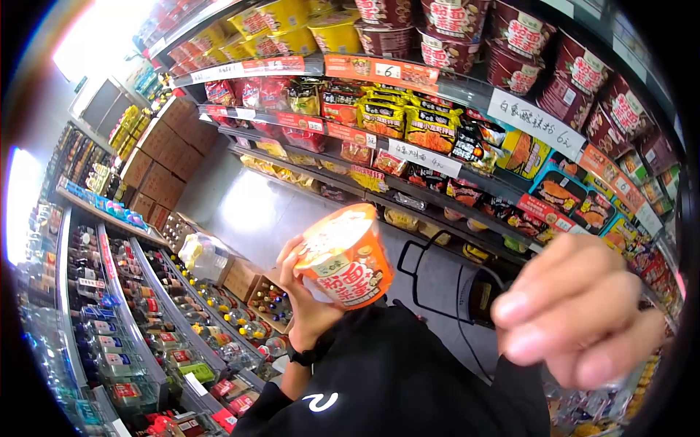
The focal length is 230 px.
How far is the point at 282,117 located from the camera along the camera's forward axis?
33.99 inches

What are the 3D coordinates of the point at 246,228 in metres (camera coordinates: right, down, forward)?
(-0.923, 0.050, 1.834)

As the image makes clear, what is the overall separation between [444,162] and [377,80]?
33.7cm

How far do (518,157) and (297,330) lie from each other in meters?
0.752

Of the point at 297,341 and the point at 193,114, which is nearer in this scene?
the point at 297,341

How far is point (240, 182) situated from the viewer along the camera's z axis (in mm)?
2017

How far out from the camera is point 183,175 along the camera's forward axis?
2054 millimetres

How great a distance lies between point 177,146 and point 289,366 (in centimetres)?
269.7

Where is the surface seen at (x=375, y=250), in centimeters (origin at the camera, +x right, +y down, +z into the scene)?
(3.3, 3.7, 29.6)

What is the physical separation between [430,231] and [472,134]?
76.9cm

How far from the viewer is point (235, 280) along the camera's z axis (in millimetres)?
1366

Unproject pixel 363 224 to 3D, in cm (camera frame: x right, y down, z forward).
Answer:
(1.6, 0.2, 28.8)

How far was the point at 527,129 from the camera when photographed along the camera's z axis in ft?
1.156

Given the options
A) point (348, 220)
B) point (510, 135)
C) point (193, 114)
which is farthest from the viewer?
point (193, 114)

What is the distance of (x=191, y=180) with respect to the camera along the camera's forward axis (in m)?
2.098

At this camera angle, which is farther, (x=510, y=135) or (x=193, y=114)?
(x=193, y=114)

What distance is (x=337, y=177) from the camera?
4.314ft

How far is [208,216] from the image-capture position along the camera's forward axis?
2.058 meters

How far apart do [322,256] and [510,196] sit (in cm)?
78.1

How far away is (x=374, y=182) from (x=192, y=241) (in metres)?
1.174

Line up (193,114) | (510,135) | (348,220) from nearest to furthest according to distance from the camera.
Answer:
(348,220), (510,135), (193,114)

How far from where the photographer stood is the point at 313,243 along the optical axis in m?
0.311

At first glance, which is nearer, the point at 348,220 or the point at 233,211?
the point at 348,220
